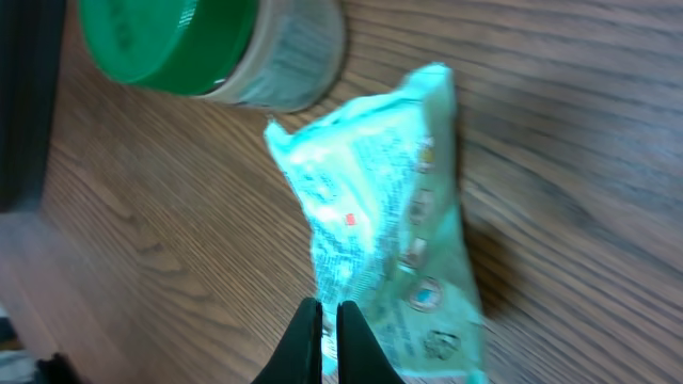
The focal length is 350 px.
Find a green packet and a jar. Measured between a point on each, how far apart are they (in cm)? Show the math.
Green packet: at (366, 163), depth ~ 12.5 cm
Jar: at (238, 52), depth ~ 11.4 cm
Difference in the image plane ~ 5.6 cm
Depth difference = 12.5 - 11.4 = 1.1 cm
Straight-line distance = sqrt(difference in the image plane**2 + depth difference**2) = sqrt(5.6**2 + 1.1**2) = 5.7 cm
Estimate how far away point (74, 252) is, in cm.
32.4
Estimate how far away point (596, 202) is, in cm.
12.1
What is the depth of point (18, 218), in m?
0.386
